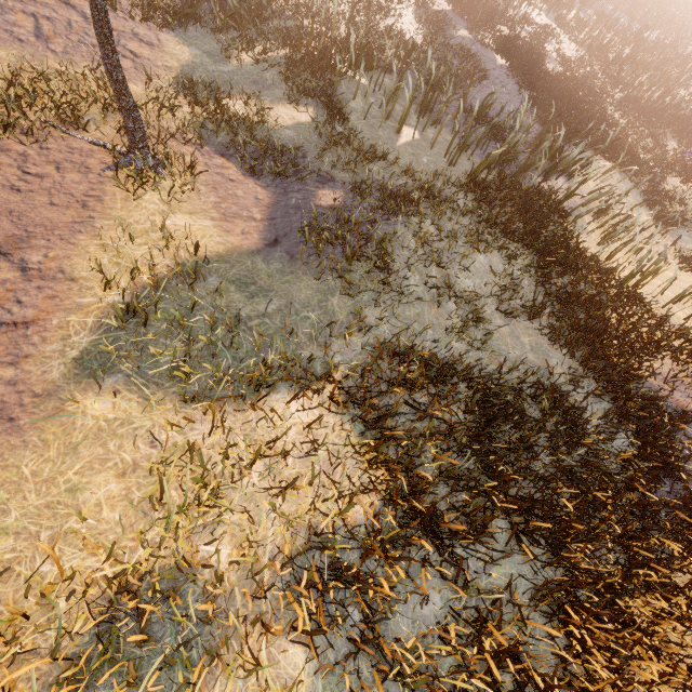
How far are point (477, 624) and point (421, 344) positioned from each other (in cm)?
345

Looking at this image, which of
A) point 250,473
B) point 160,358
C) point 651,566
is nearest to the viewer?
point 250,473

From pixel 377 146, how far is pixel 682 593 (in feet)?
31.4

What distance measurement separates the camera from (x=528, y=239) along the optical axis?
8.05m

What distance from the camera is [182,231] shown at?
5.20 metres

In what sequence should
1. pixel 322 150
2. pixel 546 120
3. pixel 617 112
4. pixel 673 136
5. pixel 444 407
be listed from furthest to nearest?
1. pixel 673 136
2. pixel 617 112
3. pixel 546 120
4. pixel 322 150
5. pixel 444 407

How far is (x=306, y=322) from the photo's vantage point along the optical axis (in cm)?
474

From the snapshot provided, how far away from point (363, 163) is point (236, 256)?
3948 mm

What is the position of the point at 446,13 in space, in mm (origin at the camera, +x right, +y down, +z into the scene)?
(4338, -14422, 15008)

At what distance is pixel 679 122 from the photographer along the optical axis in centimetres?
1938

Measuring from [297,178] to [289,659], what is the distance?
701 centimetres

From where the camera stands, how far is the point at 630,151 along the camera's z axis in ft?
45.6

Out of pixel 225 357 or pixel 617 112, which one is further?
pixel 617 112

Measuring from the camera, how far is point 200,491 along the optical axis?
10.4ft

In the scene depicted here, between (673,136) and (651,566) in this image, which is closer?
(651,566)

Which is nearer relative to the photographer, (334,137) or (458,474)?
(458,474)

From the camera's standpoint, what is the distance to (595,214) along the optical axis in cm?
1164

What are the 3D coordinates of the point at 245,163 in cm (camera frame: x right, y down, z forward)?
(-193, -352, 668)

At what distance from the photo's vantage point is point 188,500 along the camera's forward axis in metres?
3.10

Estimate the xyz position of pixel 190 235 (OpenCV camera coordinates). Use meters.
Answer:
(-2.25, -1.61, 5.02)

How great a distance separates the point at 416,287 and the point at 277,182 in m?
3.34

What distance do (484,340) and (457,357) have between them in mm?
669

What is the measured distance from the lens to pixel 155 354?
3.87 metres
